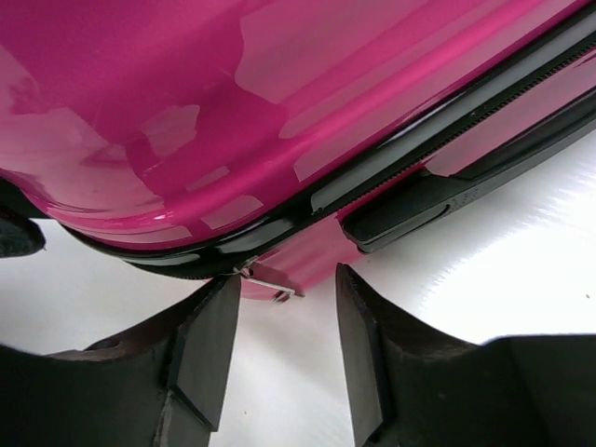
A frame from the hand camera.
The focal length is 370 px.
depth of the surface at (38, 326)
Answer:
Looks like 27.3 cm.
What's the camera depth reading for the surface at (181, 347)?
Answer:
I'd say 7.8 cm.
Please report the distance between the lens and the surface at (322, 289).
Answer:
About 23.3 cm.
